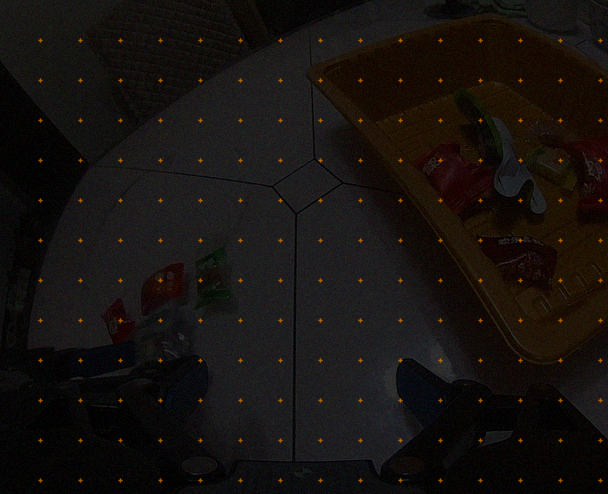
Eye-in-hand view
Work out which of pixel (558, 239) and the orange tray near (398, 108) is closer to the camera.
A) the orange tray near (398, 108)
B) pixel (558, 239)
B) pixel (558, 239)
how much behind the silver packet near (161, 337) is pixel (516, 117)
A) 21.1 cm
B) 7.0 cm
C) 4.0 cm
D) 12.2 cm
C) 4.0 cm
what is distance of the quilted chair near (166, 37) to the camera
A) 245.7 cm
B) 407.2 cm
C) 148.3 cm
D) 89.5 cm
D) 89.5 cm
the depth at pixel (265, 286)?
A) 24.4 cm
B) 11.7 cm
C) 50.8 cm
A) 24.4 cm
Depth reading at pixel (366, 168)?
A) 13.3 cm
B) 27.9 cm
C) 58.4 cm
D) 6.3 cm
B) 27.9 cm
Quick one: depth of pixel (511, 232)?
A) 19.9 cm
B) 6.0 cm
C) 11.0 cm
A) 19.9 cm
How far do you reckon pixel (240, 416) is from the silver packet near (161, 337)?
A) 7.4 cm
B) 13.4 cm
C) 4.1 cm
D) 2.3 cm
A) 7.4 cm
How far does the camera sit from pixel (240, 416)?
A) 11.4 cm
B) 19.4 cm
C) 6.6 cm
B) 19.4 cm
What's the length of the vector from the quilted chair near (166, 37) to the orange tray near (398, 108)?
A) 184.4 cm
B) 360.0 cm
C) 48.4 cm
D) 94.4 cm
D) 94.4 cm
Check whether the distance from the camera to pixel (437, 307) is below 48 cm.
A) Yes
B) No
A) Yes
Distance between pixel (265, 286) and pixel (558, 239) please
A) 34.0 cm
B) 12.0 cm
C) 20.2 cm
C) 20.2 cm
